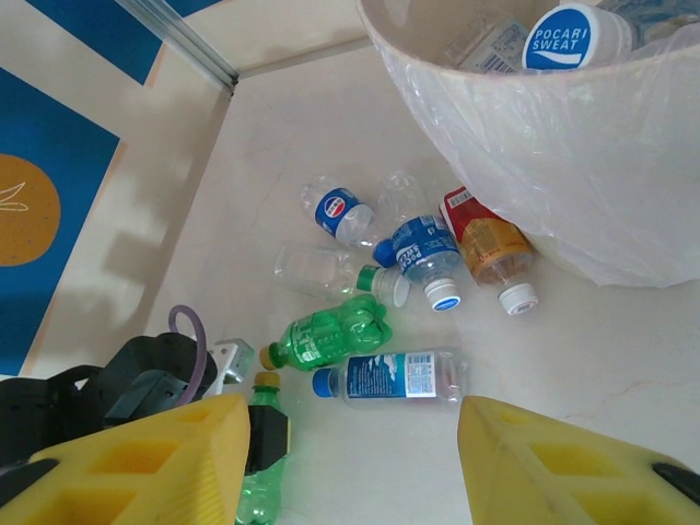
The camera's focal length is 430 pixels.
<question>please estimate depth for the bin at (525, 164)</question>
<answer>~16.7 cm</answer>
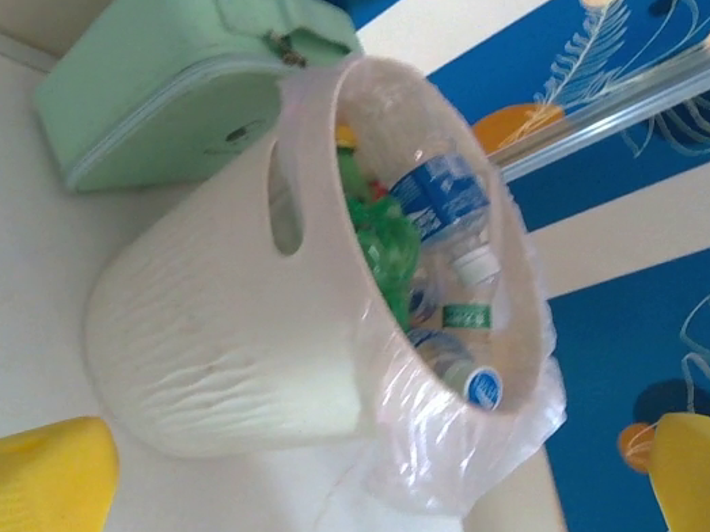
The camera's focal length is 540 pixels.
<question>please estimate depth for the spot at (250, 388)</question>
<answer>~33.8 cm</answer>
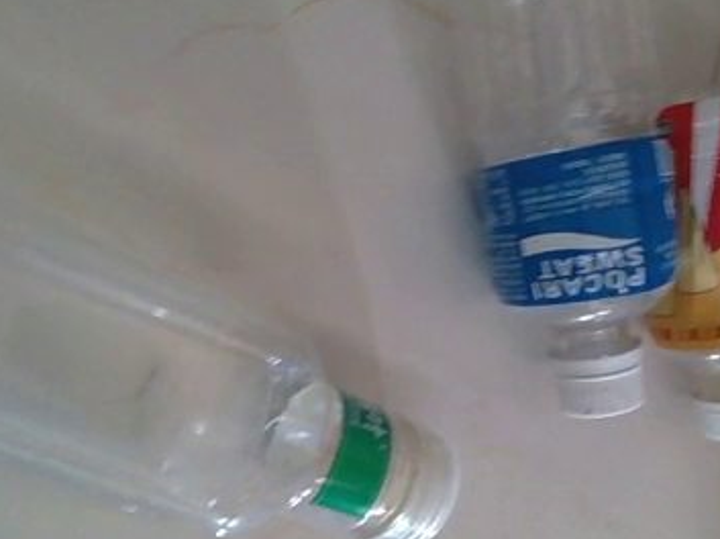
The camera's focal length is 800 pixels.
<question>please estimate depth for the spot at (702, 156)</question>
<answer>~26.6 cm</answer>
